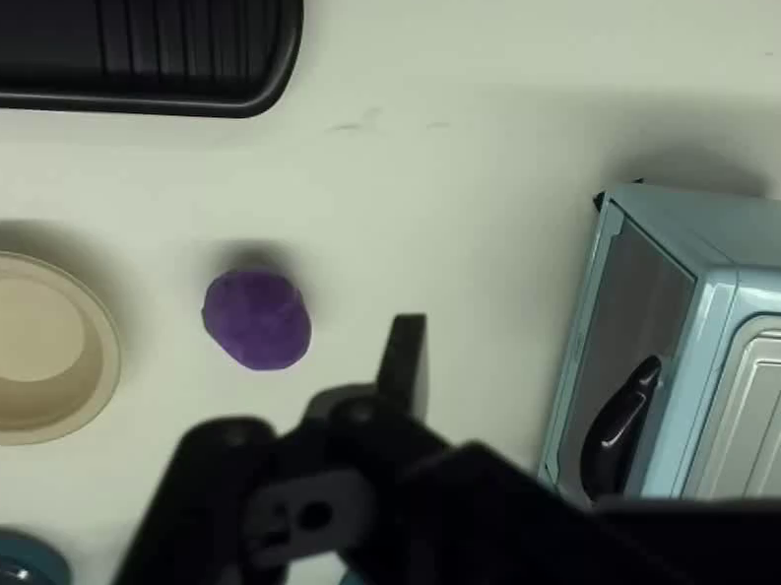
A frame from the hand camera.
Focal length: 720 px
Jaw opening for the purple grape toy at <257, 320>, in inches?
2.9 inches wide.

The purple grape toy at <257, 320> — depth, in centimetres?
Looks like 51.6 centimetres.

